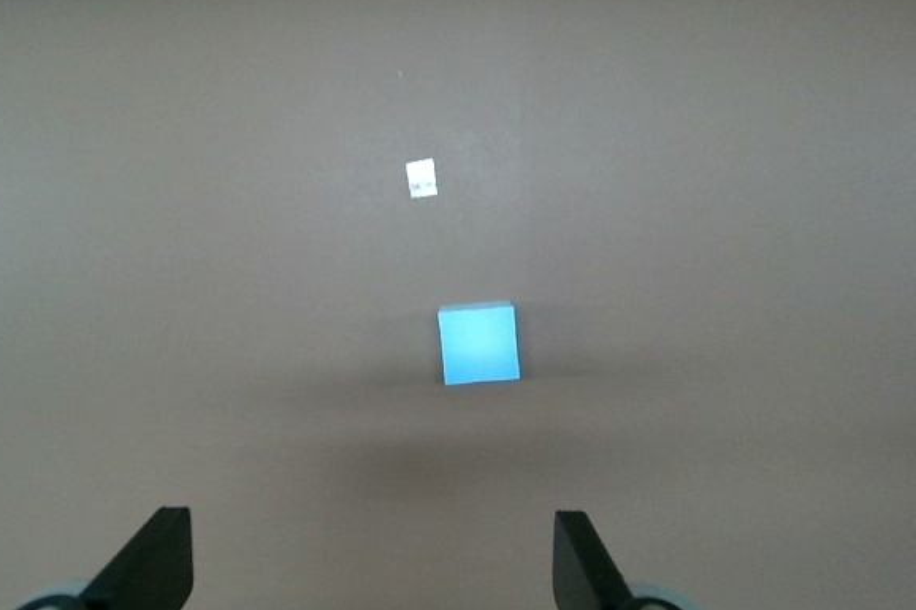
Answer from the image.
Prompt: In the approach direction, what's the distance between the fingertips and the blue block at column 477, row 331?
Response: ~35.7 centimetres

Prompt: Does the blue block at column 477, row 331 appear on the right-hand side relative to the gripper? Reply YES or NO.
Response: YES

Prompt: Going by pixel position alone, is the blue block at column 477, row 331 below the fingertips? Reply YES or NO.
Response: NO

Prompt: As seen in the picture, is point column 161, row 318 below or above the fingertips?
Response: above

